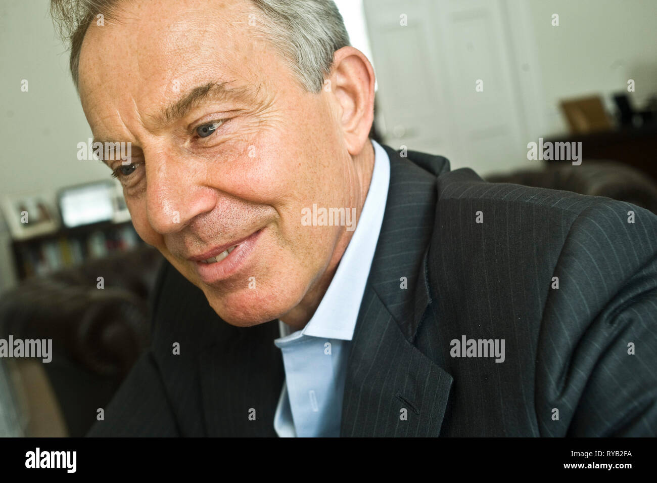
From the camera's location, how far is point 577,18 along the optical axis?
454 cm

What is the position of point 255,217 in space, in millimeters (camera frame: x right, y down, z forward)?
(-99, -32, 789)

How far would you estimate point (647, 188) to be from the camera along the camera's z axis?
5.95 ft

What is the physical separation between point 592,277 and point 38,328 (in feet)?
6.83

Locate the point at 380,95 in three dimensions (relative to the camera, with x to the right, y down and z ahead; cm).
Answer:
(41, -115, 458)

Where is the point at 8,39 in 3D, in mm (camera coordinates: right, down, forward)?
(-729, -460, 1323)

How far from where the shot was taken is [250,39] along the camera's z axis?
77 centimetres

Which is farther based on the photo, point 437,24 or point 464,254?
point 437,24

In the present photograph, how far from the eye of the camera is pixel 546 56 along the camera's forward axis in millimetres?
4969

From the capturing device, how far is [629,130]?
11.2ft

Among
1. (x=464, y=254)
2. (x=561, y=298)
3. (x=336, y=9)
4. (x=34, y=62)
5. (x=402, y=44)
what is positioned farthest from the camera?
(x=402, y=44)

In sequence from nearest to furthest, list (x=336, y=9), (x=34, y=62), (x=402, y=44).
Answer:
1. (x=336, y=9)
2. (x=34, y=62)
3. (x=402, y=44)

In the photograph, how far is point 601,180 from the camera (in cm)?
175

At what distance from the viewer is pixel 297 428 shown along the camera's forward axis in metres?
0.97

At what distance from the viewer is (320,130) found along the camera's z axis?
2.76 feet

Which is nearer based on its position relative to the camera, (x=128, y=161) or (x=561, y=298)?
(x=561, y=298)

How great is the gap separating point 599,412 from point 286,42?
1.99 ft

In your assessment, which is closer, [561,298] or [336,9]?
[561,298]

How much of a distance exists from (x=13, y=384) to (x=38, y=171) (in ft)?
5.37

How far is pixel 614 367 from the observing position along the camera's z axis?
0.57 metres

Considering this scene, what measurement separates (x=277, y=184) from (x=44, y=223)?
4167 millimetres

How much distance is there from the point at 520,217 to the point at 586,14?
4.54m

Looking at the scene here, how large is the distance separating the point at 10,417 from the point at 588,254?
5.29ft
